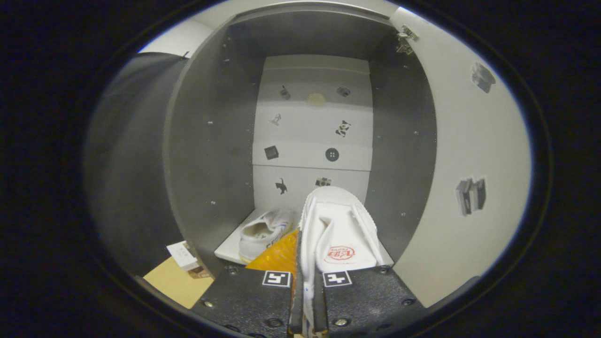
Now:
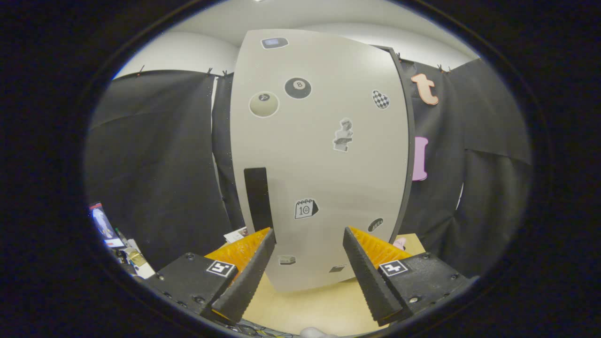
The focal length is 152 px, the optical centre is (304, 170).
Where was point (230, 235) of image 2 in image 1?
[173, 247]
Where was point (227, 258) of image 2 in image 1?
on the gripper
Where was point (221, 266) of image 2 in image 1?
on the gripper
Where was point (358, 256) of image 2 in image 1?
on the gripper
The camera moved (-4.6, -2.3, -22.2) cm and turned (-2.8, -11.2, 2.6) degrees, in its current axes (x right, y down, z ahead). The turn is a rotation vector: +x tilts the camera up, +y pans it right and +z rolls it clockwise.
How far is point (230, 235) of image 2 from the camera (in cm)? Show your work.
In image 1: (173, 247)
Lens distortion: too large to triangulate
Depth by eye ≈ 67.1 cm
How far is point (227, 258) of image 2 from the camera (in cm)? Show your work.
In image 1: it moves with the camera, so can't triangulate
Depth by eye ≈ 8.5 cm
